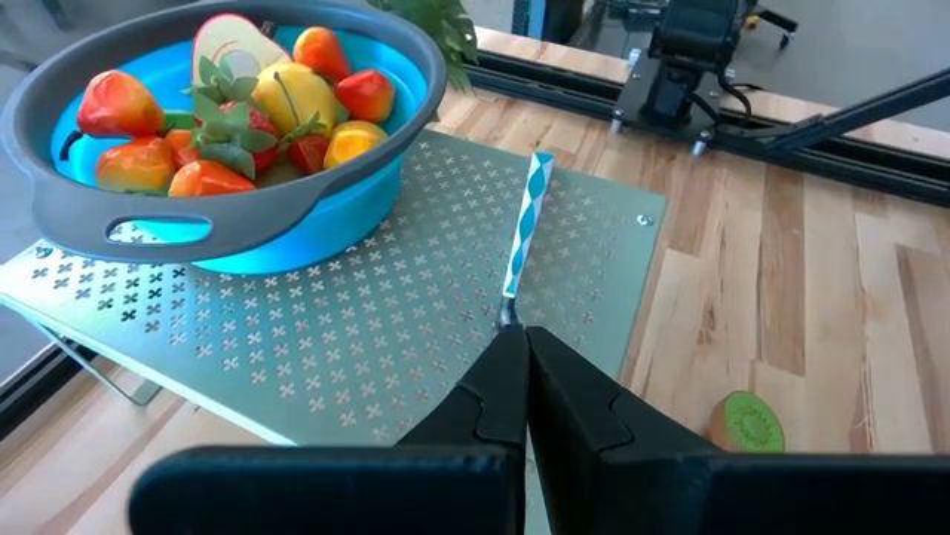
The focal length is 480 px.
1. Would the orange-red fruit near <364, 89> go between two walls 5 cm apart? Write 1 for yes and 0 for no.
1
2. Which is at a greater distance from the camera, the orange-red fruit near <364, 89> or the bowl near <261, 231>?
The orange-red fruit
